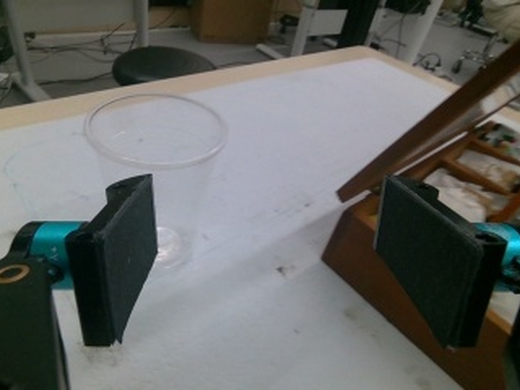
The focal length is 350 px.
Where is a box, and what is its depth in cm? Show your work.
Pixel: (226, 20)
Edge pixels: (190, 21), (268, 21)
Apparent size = 268 − 190 = 78 px
Actual size ≈ 57.0 cm
Depth = focal length × actual size / apparent size = 350 × 57.0 / 78 = 255.8 cm
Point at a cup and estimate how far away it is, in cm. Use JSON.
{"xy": [155, 134], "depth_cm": 20.8}
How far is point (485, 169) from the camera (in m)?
0.291
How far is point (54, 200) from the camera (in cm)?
25.7
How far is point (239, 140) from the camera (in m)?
0.355
